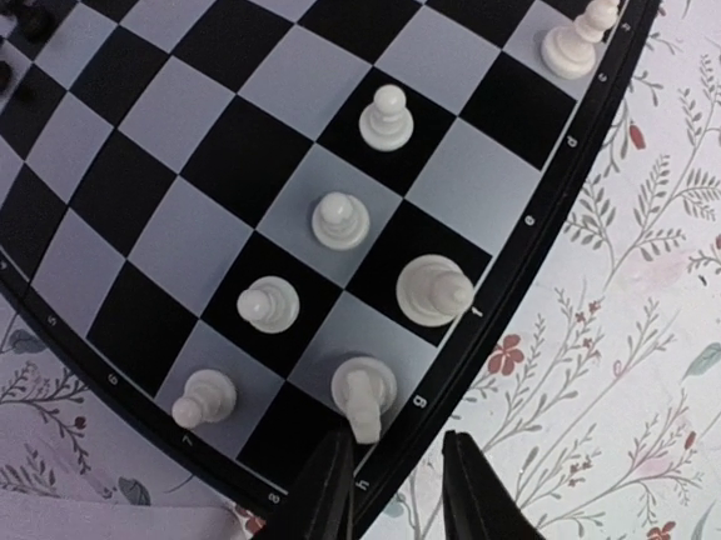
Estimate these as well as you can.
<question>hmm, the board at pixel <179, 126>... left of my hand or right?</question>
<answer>Left</answer>
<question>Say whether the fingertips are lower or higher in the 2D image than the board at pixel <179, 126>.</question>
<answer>Lower</answer>
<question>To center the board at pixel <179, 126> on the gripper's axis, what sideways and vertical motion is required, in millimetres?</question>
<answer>70 mm left, 66 mm up</answer>
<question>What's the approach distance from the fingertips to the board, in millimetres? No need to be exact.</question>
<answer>62 mm</answer>
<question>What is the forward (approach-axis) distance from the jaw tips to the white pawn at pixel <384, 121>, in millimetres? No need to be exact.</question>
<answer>57 mm</answer>
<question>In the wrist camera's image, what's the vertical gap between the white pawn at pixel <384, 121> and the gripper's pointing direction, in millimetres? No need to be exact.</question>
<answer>65 mm up</answer>
